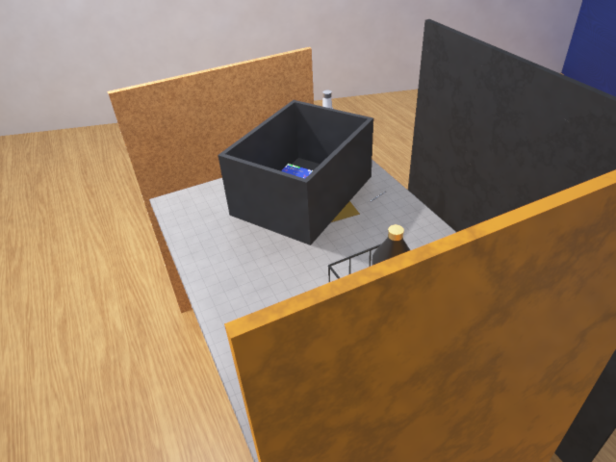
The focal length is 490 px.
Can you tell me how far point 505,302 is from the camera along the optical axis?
682mm

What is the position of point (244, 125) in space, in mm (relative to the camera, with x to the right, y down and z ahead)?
(-260, -434, 1998)

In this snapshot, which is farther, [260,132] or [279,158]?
[279,158]

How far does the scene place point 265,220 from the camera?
1450mm

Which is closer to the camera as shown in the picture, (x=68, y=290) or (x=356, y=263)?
(x=356, y=263)

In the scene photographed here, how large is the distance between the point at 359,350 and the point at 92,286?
7.819ft

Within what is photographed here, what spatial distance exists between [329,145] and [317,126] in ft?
0.255

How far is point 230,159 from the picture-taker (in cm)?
137.1

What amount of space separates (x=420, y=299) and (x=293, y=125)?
3.910ft

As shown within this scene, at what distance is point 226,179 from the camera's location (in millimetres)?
1434

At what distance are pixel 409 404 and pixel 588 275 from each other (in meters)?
0.344

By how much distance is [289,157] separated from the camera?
1.711 metres

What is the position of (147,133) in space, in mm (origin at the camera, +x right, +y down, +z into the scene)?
(-606, -369, 1835)

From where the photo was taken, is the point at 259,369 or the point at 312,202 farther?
the point at 312,202

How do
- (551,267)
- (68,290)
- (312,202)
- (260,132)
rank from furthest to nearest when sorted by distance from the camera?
(68,290) > (260,132) > (312,202) > (551,267)

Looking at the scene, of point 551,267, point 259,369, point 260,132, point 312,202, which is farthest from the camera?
point 260,132

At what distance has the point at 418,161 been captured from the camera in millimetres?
2032

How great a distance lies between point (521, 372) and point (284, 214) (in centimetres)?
74.7

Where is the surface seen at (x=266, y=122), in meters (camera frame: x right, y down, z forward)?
(-0.132, -0.341, 1.527)

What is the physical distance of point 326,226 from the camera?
146.2cm

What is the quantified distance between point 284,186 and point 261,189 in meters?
0.090

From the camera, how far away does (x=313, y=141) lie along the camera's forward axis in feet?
5.528

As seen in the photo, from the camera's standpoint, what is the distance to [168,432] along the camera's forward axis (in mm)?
1962
